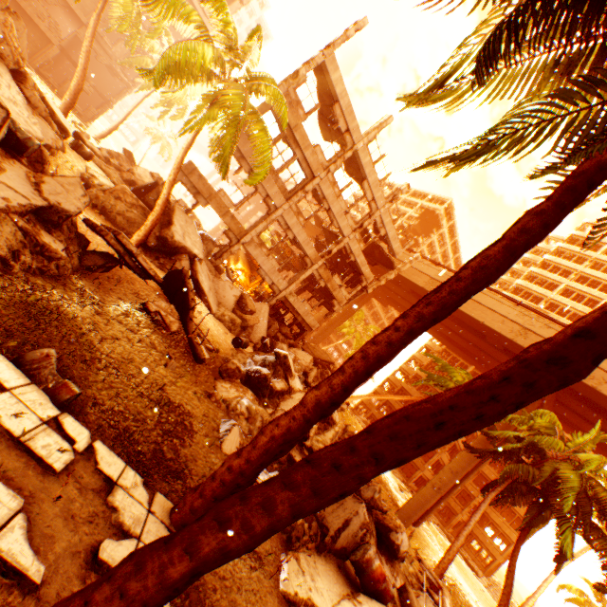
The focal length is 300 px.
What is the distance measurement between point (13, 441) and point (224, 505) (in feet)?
9.88

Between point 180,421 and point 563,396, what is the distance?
103 feet

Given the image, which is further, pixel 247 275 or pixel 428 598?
pixel 247 275

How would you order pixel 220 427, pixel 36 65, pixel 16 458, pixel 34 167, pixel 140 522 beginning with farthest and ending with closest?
1. pixel 36 65
2. pixel 34 167
3. pixel 220 427
4. pixel 140 522
5. pixel 16 458

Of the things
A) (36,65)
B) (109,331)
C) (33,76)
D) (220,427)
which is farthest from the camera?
(36,65)

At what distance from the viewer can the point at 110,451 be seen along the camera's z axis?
423cm

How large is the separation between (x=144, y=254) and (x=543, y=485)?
24186 millimetres

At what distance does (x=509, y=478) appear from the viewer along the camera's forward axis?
16688 millimetres

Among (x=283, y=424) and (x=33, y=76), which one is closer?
(x=283, y=424)

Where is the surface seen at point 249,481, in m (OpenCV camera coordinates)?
(-0.72, 2.38, 4.07)

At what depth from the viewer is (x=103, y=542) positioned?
2945 mm

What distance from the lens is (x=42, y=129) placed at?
11484mm

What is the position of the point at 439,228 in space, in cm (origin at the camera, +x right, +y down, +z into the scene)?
(2934, -1626, 6544)

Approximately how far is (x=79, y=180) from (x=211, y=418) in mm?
7394

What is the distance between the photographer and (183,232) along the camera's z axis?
1413cm

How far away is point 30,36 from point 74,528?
128 ft

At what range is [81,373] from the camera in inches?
211

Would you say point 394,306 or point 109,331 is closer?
point 109,331

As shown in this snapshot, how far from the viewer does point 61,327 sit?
5.81m

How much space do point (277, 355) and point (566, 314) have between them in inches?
1830

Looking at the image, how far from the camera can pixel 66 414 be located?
4109 millimetres

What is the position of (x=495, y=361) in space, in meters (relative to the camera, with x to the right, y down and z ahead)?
(19.89, 6.04, 31.44)

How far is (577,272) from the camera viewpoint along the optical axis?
4372cm
